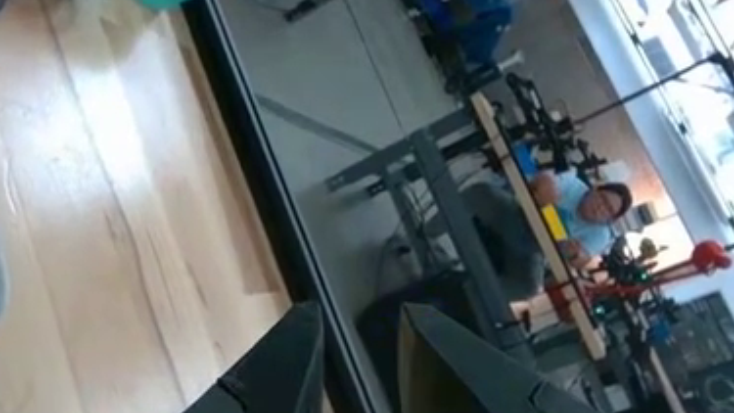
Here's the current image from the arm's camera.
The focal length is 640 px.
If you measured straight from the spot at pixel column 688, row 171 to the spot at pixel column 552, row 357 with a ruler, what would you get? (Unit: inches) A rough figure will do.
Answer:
~68 inches.
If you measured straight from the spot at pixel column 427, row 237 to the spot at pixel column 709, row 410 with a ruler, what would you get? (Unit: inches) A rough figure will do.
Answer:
~53 inches.
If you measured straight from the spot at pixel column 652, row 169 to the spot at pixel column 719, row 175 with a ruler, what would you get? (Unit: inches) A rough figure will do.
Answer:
~13 inches.
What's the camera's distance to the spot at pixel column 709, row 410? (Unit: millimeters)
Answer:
~2691 millimeters.
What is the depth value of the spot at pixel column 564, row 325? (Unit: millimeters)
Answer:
~2865 millimeters.
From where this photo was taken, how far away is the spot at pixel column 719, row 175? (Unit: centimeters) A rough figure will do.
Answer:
~375 centimeters.
